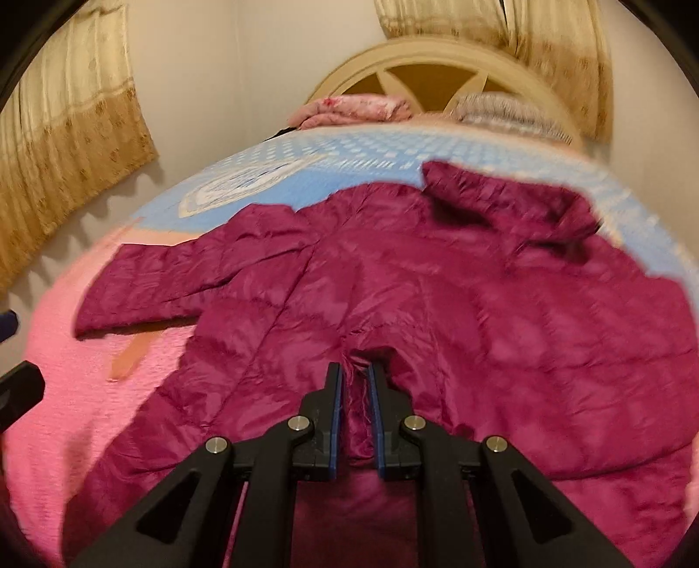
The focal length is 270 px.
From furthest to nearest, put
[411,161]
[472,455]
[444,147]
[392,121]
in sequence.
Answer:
[392,121] > [444,147] > [411,161] > [472,455]

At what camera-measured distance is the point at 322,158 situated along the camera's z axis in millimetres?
574

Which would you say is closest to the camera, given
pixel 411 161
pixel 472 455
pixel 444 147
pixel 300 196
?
pixel 472 455

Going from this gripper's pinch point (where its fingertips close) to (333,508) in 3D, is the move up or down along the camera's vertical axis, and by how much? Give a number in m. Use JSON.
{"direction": "down", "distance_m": 0.055}

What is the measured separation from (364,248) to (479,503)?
20.1 centimetres

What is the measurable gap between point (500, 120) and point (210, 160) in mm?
1944

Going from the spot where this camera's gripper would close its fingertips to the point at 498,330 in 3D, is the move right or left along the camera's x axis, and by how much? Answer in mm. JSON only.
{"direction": "right", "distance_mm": 89}

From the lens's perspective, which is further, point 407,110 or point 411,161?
point 407,110

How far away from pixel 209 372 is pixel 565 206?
15.26 inches

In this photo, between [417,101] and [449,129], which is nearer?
[449,129]

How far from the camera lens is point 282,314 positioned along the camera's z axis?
0.180m

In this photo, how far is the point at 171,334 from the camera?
0.212 metres

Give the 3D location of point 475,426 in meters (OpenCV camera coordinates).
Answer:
(0.055, 0.056, 0.101)

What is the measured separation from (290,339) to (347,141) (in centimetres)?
73.4

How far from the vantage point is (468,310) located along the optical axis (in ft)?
0.528

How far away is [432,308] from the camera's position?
0.514 ft

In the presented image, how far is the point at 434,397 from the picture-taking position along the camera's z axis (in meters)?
0.106

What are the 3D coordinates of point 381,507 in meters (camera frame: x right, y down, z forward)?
(0.013, 0.090, 0.092)

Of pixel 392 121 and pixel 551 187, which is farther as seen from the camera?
pixel 392 121

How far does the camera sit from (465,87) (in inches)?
42.87

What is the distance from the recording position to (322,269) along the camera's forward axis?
0.208m

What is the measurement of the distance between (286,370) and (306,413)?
0.222 feet

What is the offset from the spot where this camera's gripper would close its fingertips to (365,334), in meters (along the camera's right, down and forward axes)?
(0.006, -0.019, 0.012)

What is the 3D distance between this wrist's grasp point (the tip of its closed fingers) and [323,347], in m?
0.033

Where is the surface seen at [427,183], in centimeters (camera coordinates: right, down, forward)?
(7.5, -11.4, 23.9)

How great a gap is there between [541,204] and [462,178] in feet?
0.371

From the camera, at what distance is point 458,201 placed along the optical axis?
23.6 centimetres
